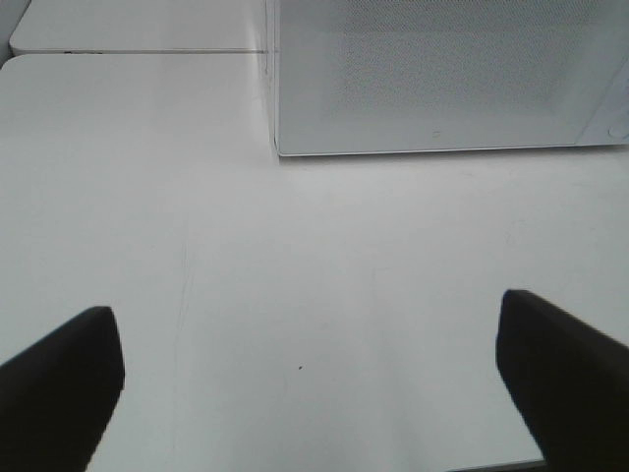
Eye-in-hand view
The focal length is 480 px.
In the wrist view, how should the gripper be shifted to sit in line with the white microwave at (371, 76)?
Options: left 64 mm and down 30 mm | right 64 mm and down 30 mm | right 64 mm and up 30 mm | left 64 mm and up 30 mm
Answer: right 64 mm and up 30 mm
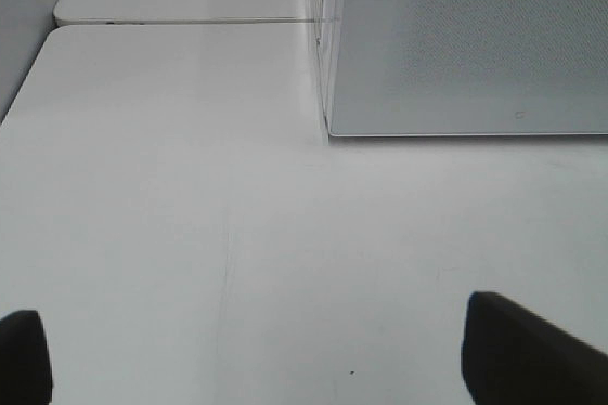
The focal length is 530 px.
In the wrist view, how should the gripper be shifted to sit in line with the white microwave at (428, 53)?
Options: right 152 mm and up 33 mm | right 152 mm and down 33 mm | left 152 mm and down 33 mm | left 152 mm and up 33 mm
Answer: right 152 mm and up 33 mm
